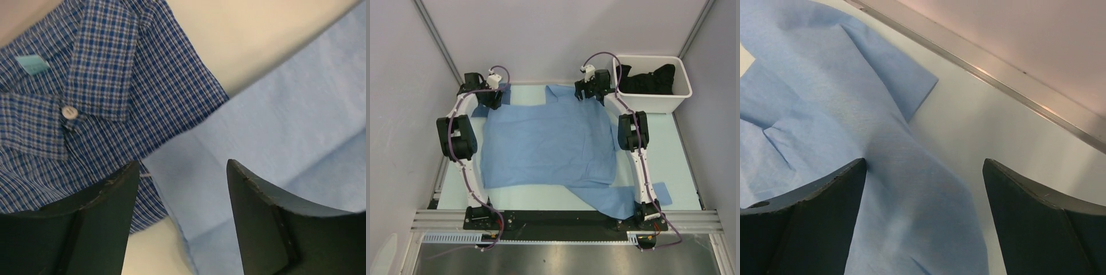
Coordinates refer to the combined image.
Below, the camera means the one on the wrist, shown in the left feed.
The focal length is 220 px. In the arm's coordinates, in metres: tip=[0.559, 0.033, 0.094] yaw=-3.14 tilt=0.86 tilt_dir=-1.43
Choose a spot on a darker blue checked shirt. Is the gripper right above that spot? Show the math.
Darker blue checked shirt: at (103, 75)
Where the gripper would land: (191, 157)
Error right in the image ≈ -0.071 m
Error up in the image ≈ 0.070 m
Image right, in the arm's axes = (cos(yaw), sin(yaw)) = (cos(-3.14), sin(-3.14)) = (-1.000, -0.002)
Image up, in the arm's axes = (-sin(yaw), cos(yaw)) = (0.002, -1.000)
Move = error right × image right + error up × image up = -0.071 × (-1.000, -0.002) + 0.070 × (0.002, -1.000) = (0.071, -0.070) m
New position = tip + move = (0.559, 0.033) + (0.071, -0.070) = (0.630, -0.037) m
Length of the move = √(0.071² + (-0.070)²) = 0.100 m
Lined up (within 0.02 m)? 0.100 ≥ 0.02, so no
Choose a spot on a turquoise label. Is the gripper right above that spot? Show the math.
Turquoise label: at (31, 64)
Where the gripper would land: (191, 157)
Error right in the image ≈ -0.136 m
Error up in the image ≈ 0.082 m
Image right, in the arm's axes = (cos(yaw), sin(yaw)) = (cos(-3.14), sin(-3.14)) = (-1.000, -0.002)
Image up, in the arm's axes = (-sin(yaw), cos(yaw)) = (0.002, -1.000)
Move = error right × image right + error up × image up = -0.136 × (-1.000, -0.002) + 0.082 × (0.002, -1.000) = (0.136, -0.082) m
New position = tip + move = (0.559, 0.033) + (0.136, -0.082) = (0.695, -0.049) m
Length of the move = √(0.136² + (-0.082)²) = 0.159 m
Lined up (within 0.02 m)? 0.159 ≥ 0.02, so no
